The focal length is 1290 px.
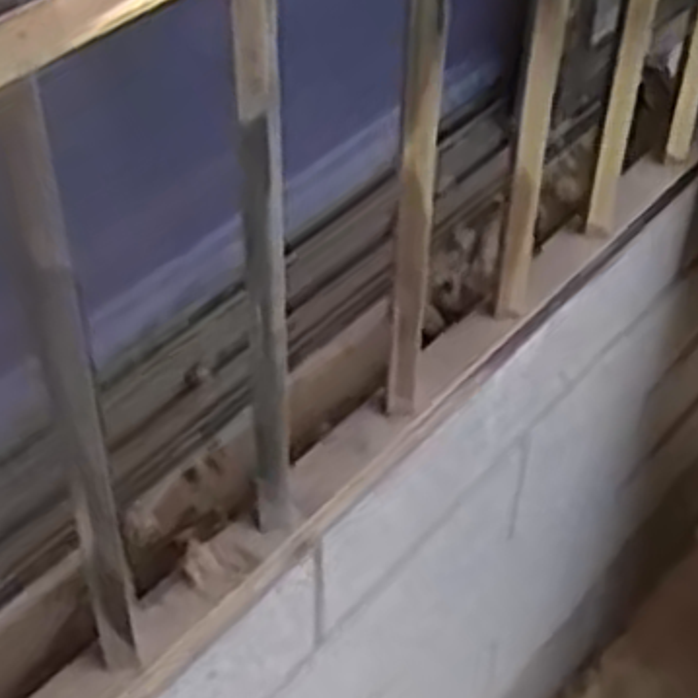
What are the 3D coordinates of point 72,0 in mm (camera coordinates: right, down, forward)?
(-91, -116, 433)

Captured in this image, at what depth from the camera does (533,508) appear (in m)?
1.150

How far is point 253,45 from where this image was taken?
537 mm

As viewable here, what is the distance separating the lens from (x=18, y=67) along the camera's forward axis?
1.415 feet

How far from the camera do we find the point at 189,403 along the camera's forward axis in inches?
33.78

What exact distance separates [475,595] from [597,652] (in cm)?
62.7

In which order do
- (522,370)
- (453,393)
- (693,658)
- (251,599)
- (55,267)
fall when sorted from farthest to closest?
(693,658) > (522,370) > (453,393) > (251,599) > (55,267)

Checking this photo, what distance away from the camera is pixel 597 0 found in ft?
3.257

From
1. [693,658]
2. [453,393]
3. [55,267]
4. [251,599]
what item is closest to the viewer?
[55,267]

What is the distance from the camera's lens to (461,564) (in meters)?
1.068

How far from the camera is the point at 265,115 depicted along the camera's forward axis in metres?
0.578

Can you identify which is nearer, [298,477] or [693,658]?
[298,477]

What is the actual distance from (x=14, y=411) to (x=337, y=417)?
0.674 ft

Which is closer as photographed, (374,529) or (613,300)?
(374,529)

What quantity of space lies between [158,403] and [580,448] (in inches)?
17.95

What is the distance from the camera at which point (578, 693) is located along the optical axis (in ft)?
5.442

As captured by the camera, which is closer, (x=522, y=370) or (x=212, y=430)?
(x=212, y=430)

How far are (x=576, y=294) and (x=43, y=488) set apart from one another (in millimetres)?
429

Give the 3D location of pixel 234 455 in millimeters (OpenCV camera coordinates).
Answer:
(-77, 72, 883)

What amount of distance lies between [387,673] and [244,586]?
327 mm

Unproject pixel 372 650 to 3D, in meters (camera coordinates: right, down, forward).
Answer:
(0.019, 0.234, 1.015)

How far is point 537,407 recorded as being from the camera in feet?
3.496

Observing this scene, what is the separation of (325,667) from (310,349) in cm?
23.6
